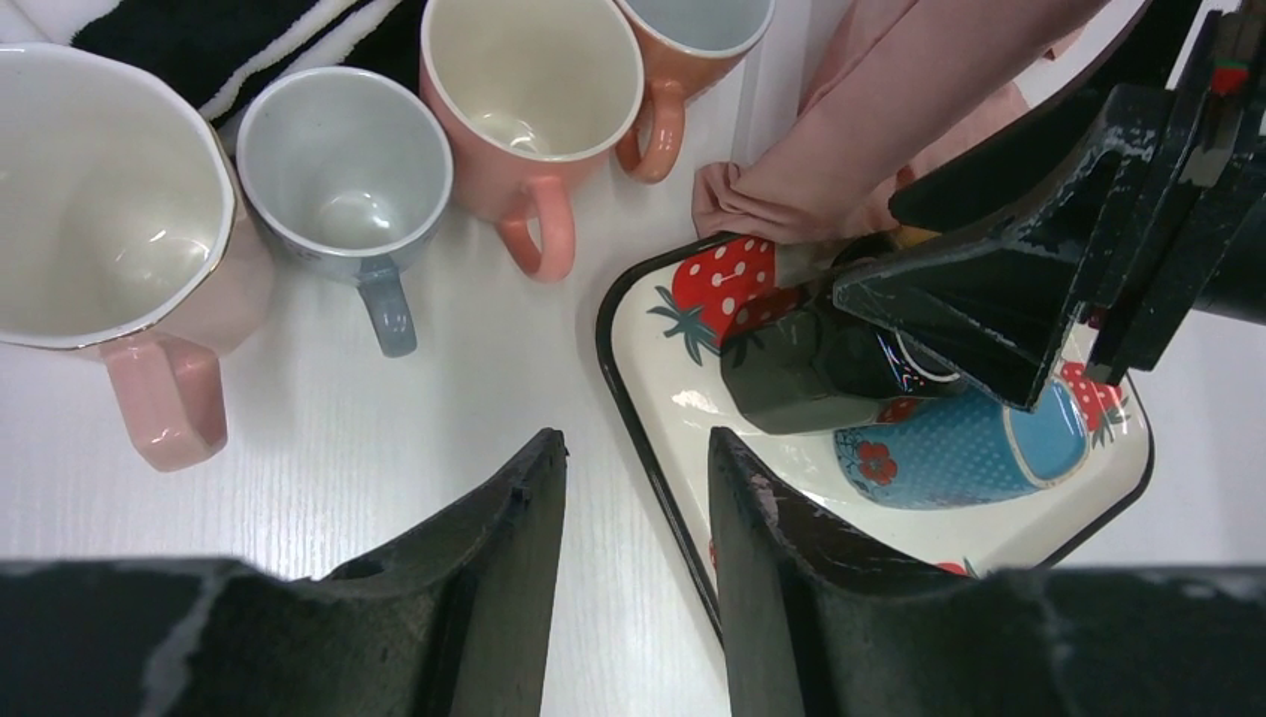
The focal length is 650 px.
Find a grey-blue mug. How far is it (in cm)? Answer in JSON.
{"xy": [345, 153], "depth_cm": 26.6}
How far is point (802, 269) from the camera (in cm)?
38.1
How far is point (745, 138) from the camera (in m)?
0.38
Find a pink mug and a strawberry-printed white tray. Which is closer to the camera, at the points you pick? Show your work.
Pink mug: pixel (133, 254), depth ≈ 26.7 cm
Strawberry-printed white tray: pixel (678, 298), depth ≈ 34.9 cm
Comparison: 26.7 < 34.9
Closer: pink mug
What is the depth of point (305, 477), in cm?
27.8
